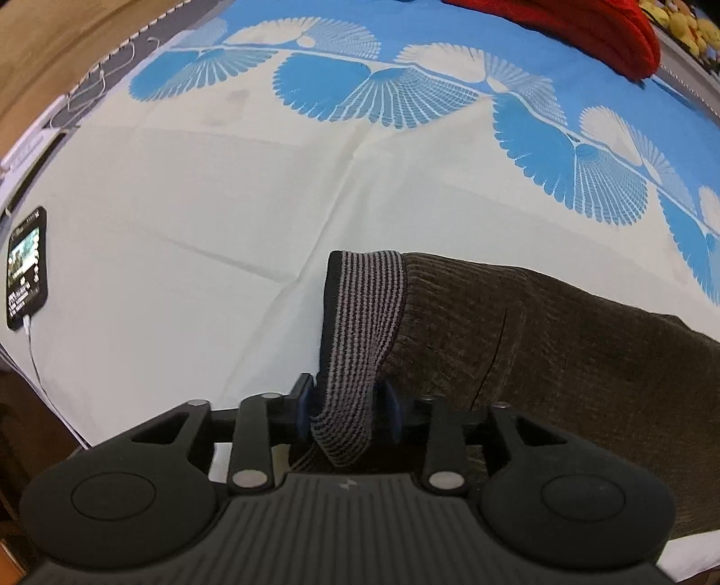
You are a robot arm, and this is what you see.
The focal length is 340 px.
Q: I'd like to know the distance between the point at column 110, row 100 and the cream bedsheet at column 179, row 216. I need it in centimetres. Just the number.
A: 37.2
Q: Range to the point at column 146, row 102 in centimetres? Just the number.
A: 36.3
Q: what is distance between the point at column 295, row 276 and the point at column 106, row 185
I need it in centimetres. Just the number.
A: 28.5
